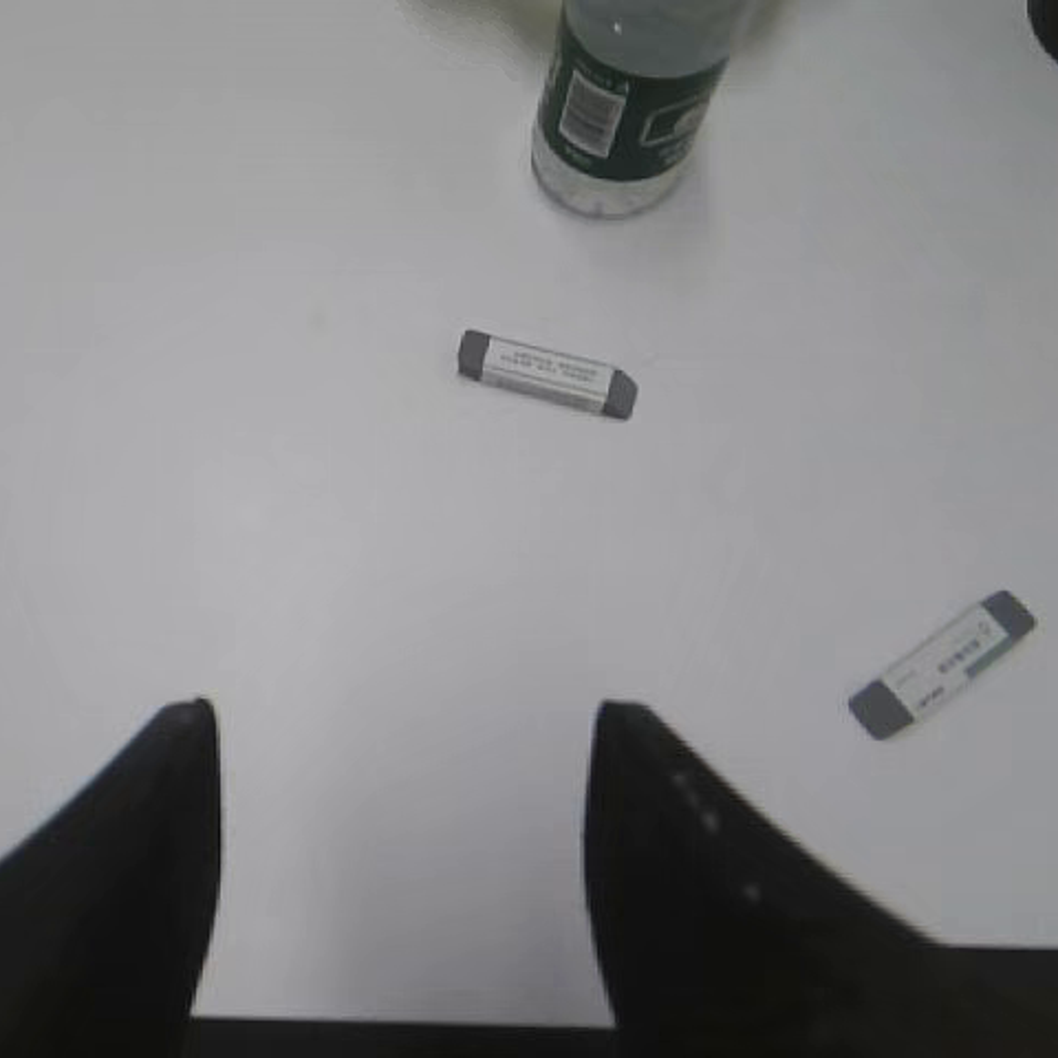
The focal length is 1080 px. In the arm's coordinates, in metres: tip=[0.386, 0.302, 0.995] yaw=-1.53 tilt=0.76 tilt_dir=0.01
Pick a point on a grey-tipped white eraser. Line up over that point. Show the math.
Grey-tipped white eraser: pixel (545, 371)
Going straight down, the gripper lands at: (363, 887)
Offset right in the image: about 0.062 m
Offset up in the image: about 0.173 m
Image right, in the arm's axes = (cos(yaw), sin(yaw)) = (cos(-1.53), sin(-1.53)) = (0.041, -0.999)
Image up, in the arm's axes = (-sin(yaw), cos(yaw)) = (0.999, 0.041)
Move = offset right * image right + offset up * image up = 0.062 * (0.041, -0.999) + 0.173 * (0.999, 0.041) = (0.175, -0.055) m
Goal = tip + move = (0.386, 0.302) + (0.175, -0.055) = (0.561, 0.247) m
Length of the move = sqrt(0.175^2 + (-0.055)^2) = 0.183 m
Already lined up (within 0.02 m)? 0.183 >= 0.02, so no
